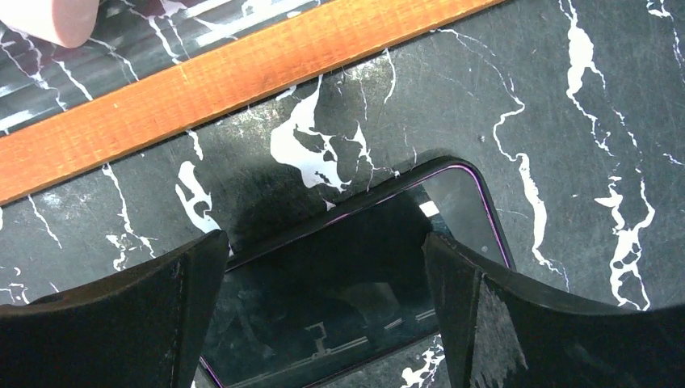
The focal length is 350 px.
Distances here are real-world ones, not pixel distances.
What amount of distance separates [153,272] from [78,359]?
3.2 centimetres

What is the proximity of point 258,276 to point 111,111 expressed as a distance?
3.37 inches

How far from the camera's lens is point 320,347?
0.168m

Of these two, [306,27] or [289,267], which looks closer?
[306,27]

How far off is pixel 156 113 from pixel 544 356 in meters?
0.130

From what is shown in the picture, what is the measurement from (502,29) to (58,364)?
175mm

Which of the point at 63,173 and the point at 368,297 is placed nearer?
the point at 63,173

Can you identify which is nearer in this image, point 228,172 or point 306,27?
point 306,27

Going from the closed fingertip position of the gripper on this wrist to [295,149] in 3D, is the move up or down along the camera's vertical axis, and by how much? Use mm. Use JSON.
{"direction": "up", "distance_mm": 38}

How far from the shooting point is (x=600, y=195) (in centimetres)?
16.7

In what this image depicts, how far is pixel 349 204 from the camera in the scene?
0.508 feet

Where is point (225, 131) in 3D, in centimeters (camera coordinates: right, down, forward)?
(-4.9, -2.8, 14.7)

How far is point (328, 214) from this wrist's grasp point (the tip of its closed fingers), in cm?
1.2

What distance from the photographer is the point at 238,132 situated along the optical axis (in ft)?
0.482

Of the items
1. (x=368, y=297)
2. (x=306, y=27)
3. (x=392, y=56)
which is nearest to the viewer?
(x=306, y=27)

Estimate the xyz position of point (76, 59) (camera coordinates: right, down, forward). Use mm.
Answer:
(-97, -50, 126)

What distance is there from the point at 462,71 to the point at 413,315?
114 mm

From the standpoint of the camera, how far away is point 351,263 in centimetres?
16.0

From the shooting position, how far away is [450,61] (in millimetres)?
147

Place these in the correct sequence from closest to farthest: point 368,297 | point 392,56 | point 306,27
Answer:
1. point 306,27
2. point 392,56
3. point 368,297

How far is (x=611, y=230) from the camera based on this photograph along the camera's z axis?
0.565 feet

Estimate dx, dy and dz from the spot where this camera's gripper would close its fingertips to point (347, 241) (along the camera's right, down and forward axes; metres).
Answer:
(0.010, 0.002, 0.008)

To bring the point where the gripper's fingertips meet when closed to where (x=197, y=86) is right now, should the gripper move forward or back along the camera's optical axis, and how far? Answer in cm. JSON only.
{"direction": "back", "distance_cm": 3.0}

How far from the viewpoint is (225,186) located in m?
0.152

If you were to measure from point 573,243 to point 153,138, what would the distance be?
0.192m

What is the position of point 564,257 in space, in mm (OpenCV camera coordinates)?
(110, 30, 174)

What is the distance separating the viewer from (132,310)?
0.266 feet
